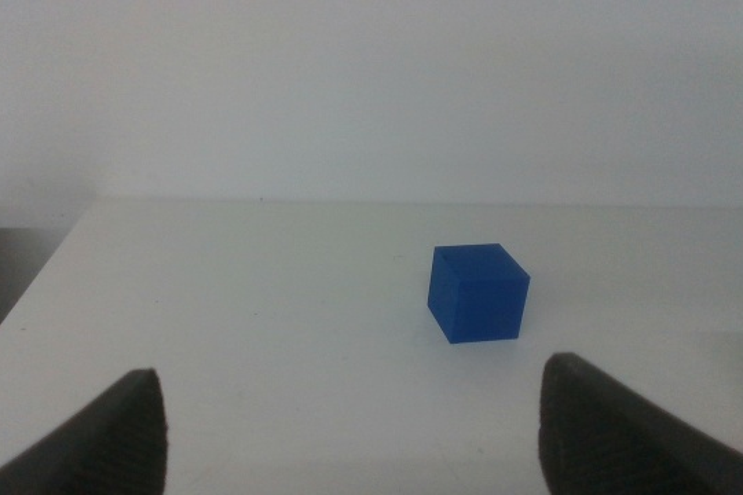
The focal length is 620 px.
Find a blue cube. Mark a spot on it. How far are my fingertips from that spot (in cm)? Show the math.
Where the fingertips would meet: at (358, 410), depth ≈ 11.9 cm
Blue cube: at (479, 292), depth ≈ 42.2 cm
Forward = object depth - fingertip depth = 42.2 - 11.9 = 30.3 cm
Right of the fingertips ≈ 9.2 cm
Down from the fingertips ≈ -0.1 cm
Distance = √(forward² + right² + down²) = √(30.3² + 9.2² + (-0.1)²) = 31.7 cm
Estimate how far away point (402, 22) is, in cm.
58.7
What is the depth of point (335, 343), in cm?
44.4
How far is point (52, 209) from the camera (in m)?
0.669
